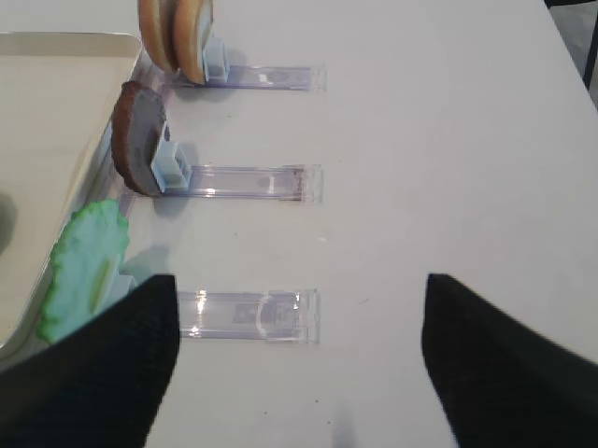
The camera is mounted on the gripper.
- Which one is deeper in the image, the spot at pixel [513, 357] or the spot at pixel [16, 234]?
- The spot at pixel [16, 234].
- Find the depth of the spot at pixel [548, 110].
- 0.460 meters.
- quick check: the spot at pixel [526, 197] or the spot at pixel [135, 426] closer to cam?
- The spot at pixel [135, 426].
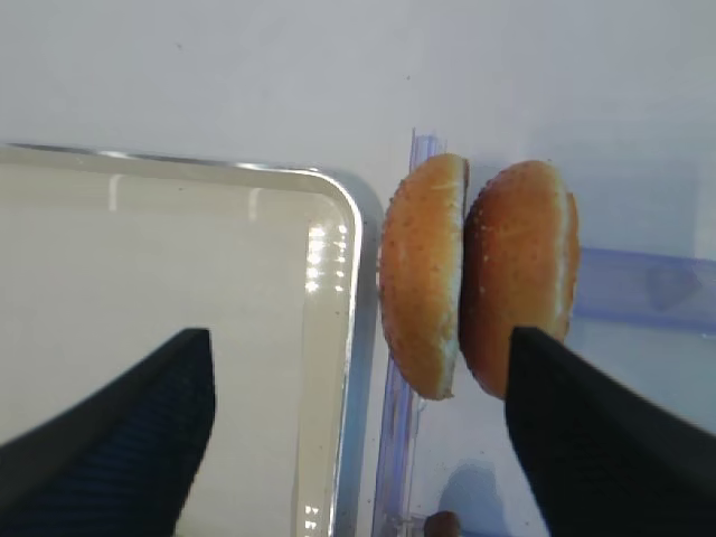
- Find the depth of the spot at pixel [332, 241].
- 0.285 meters.
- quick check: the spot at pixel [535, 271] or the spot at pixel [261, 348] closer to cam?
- The spot at pixel [535, 271].
